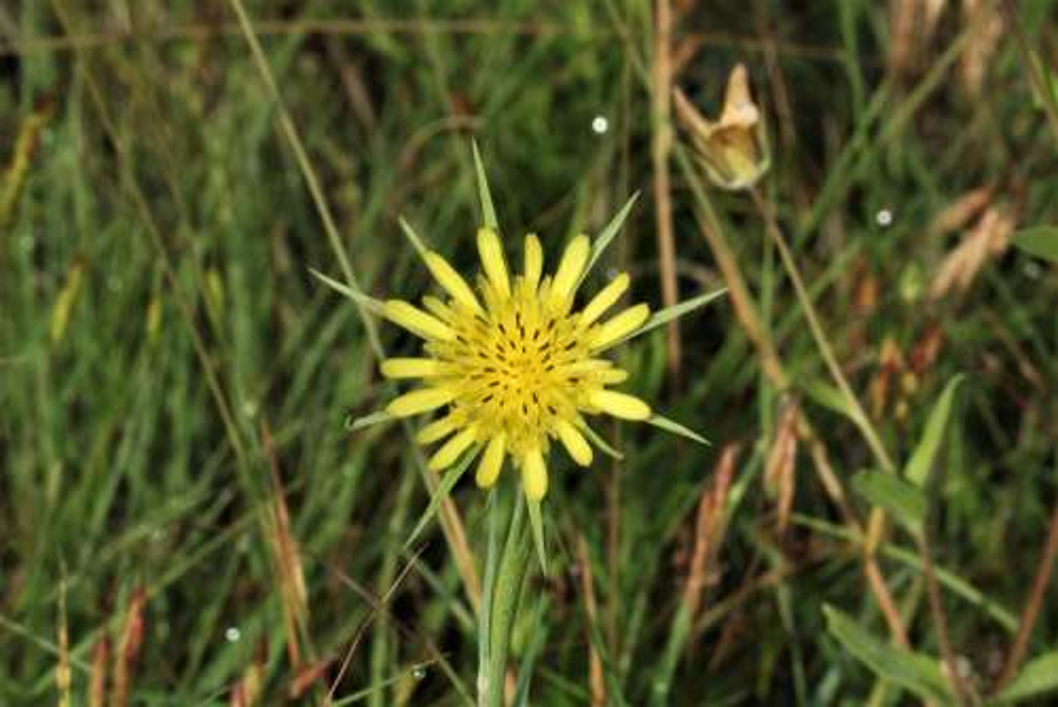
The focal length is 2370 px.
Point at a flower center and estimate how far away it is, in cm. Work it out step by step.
Pixel: (517, 369)
Opposite edges: (504, 299), (530, 447)
Span in the image = √((530 - 504)² + (447 - 299)²) = 150 px
Physical span ≈ 2.5 cm
Distance = focal length · physical span / span in the image = 2370 · 2.5 / 150 = 39.5 cm
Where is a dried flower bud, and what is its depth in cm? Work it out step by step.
Pixel: (728, 136)
Opposite edges: (731, 73), (743, 187)
Span in the image = √((743 - 731)² + (187 - 73)²) = 115 px
Physical span ≈ 2.2 cm
Distance = focal length · physical span / span in the image = 2370 · 2.2 / 115 = 45.3 cm
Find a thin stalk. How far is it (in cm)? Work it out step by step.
Pixel: (822, 335)
Opposite edges: (752, 189), (887, 470)
Span in the image = √((887 - 752)² + (470 - 189)²) = 312 px
Physical span ≈ 6.0 cm
Distance = focal length · physical span / span in the image = 2370 · 6.0 / 312 = 45.6 cm
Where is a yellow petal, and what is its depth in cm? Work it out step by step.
Pixel: (417, 320)
Opposite edges: (384, 305), (453, 337)
Span in the image = √((453 - 384)² + (337 - 305)²) = 76 px
Physical span ≈ 1.3 cm
Distance = focal length · physical span / span in the image = 2370 · 1.3 / 76 = 40.5 cm
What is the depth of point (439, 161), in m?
0.604
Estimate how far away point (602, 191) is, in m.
0.565
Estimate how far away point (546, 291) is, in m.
0.399
